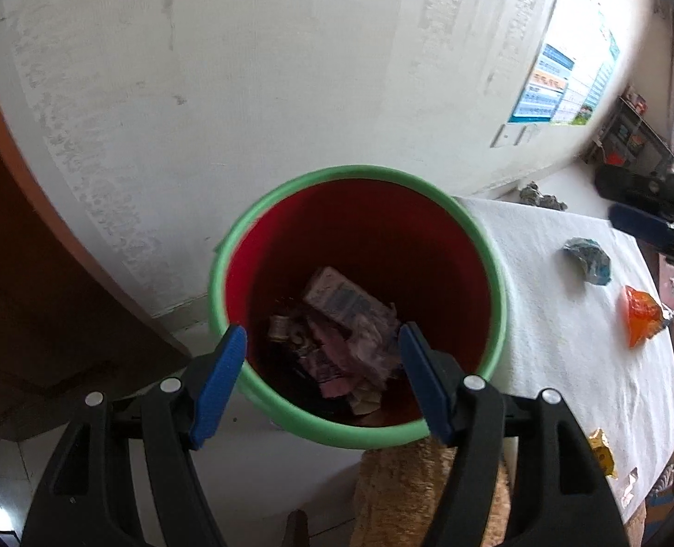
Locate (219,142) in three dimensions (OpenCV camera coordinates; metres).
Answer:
(-0.151, -0.169, 0.320)

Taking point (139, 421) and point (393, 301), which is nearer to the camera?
point (139, 421)

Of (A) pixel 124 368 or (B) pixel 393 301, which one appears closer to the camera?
(B) pixel 393 301

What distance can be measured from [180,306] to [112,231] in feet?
0.886

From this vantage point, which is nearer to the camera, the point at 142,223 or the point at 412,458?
the point at 412,458

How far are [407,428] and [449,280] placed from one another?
0.175 meters

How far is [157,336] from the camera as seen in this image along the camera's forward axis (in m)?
0.405

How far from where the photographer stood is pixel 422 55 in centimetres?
33.9

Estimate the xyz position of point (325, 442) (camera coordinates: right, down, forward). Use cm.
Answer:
(-0.6, 9.9, 14.5)

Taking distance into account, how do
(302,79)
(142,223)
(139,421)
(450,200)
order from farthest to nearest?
(142,223) > (302,79) > (450,200) > (139,421)

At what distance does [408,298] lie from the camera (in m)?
0.355

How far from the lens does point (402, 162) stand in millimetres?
554

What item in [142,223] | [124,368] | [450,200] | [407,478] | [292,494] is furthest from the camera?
[292,494]

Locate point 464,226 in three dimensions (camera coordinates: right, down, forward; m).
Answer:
(0.121, -0.043, 0.249)

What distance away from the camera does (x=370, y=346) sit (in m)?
0.325

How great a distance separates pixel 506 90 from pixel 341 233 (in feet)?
1.947

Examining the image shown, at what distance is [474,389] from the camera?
71 millimetres

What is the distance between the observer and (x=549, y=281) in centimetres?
27.0

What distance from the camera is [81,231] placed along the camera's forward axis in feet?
0.932

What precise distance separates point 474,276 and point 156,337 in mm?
474

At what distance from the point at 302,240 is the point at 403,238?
0.113m

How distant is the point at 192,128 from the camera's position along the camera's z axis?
282 mm

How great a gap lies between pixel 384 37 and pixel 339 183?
0.243 m
